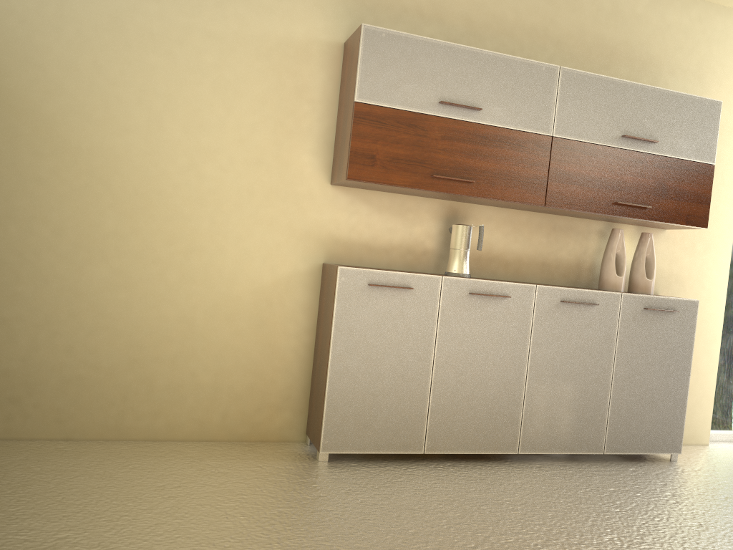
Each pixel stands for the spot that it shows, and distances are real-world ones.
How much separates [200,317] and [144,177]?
78 centimetres

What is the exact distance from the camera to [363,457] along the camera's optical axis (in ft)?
11.2

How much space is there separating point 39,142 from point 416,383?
2.25 meters

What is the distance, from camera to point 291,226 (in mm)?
3489

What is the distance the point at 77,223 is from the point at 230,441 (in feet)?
4.56

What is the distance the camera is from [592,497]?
10.4 ft

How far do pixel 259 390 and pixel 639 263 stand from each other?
2437 mm

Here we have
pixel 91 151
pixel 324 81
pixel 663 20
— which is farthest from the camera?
pixel 663 20

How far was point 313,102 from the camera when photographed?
3.48 m

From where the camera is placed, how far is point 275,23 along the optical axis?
3399 mm

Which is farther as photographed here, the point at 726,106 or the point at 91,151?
the point at 726,106

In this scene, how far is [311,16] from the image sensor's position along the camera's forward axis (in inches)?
136

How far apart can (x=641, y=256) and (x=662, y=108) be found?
0.89m

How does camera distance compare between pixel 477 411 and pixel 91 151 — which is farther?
pixel 477 411

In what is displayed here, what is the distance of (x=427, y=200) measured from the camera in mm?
3716

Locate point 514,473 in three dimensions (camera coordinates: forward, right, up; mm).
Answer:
(3418, 796, -1066)

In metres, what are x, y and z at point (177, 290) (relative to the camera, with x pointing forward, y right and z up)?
(3.33, -0.99, -0.08)

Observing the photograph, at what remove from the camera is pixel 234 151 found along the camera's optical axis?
3374mm

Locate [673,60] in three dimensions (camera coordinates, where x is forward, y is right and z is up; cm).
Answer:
(417, 202, 141)

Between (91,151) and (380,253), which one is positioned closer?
(91,151)

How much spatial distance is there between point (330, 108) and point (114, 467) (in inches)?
83.8

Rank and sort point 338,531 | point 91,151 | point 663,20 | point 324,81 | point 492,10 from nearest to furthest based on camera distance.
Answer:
point 338,531 → point 91,151 → point 324,81 → point 492,10 → point 663,20

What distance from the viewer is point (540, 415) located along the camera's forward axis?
3631mm
